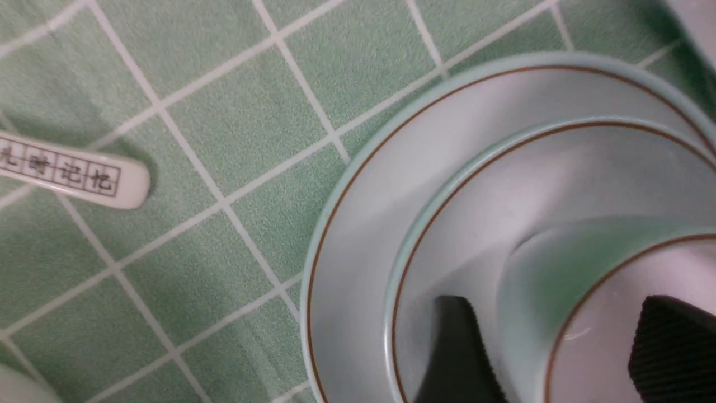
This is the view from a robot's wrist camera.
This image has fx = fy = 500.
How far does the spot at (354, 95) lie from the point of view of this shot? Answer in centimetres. 17.9cm
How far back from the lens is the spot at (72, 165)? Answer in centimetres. 16.3cm
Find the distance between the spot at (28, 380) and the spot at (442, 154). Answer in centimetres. 16.7cm
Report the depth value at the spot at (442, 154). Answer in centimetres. 17.7cm
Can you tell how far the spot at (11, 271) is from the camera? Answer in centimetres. 17.4cm
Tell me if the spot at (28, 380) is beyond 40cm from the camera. no
